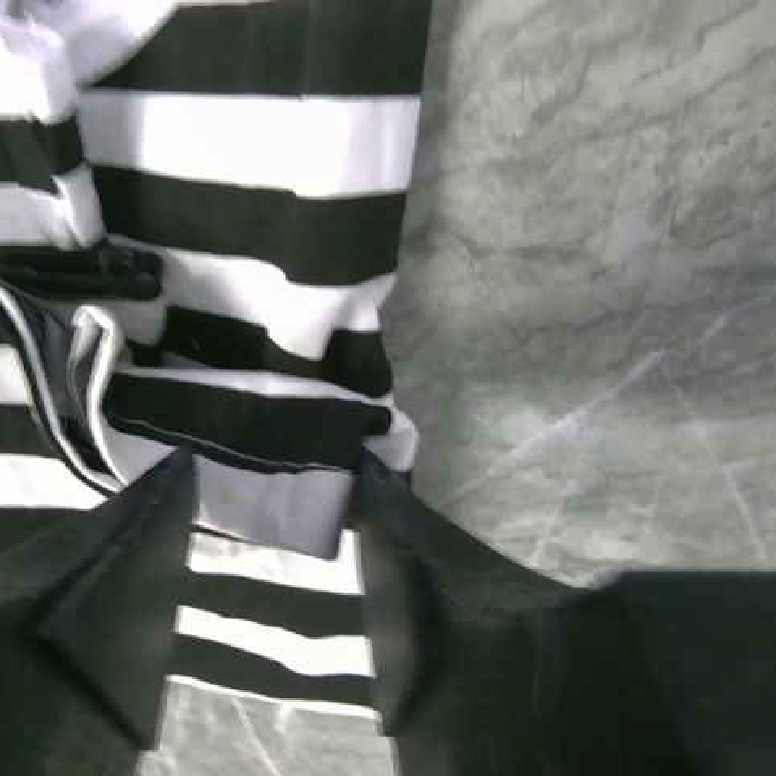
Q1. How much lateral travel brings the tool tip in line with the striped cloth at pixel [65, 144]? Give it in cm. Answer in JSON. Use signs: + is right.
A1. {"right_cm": -5}

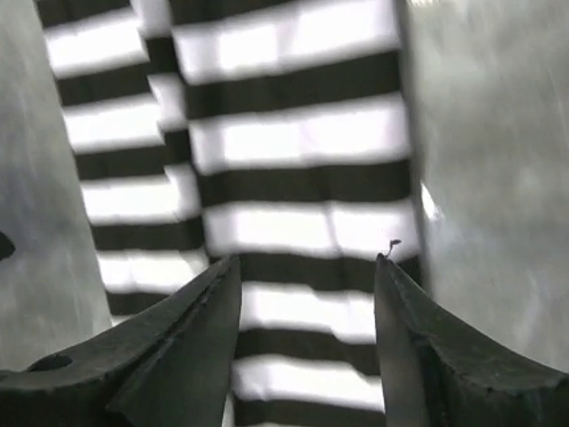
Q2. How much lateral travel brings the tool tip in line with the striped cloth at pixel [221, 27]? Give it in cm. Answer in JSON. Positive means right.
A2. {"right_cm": -4}

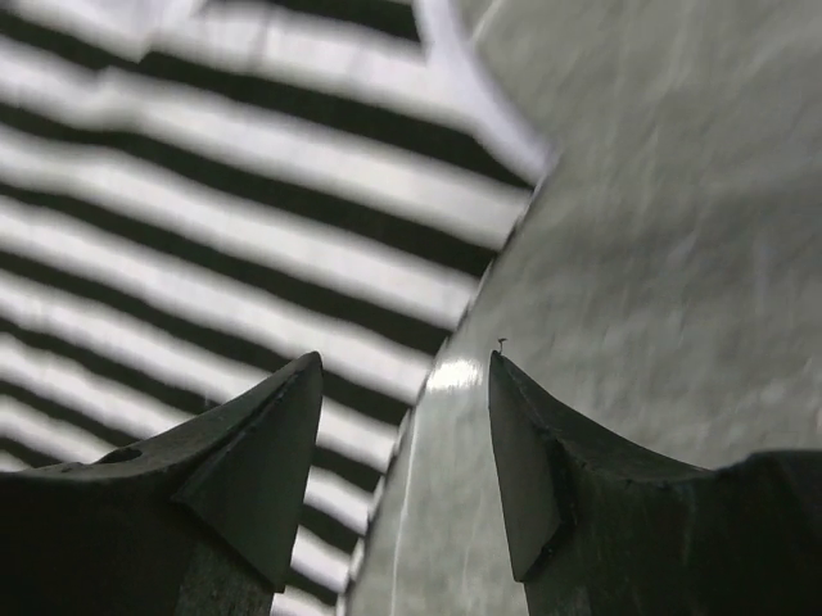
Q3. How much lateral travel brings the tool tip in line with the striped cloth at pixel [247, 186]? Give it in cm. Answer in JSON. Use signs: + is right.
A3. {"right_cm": -7}

